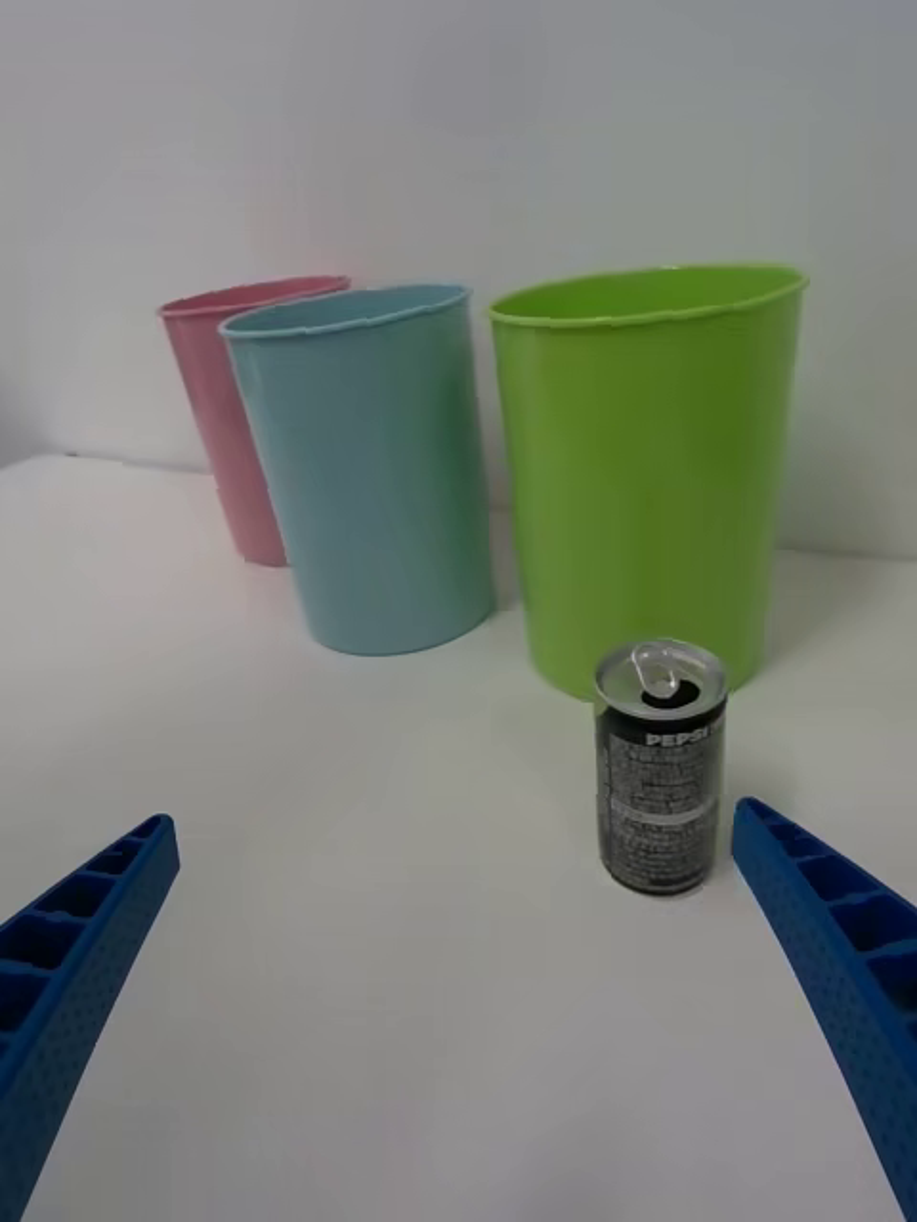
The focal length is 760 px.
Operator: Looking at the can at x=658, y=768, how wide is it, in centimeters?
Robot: 5.0 cm
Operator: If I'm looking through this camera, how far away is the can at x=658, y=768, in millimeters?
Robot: 288 mm
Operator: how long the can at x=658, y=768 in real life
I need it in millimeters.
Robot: 112 mm
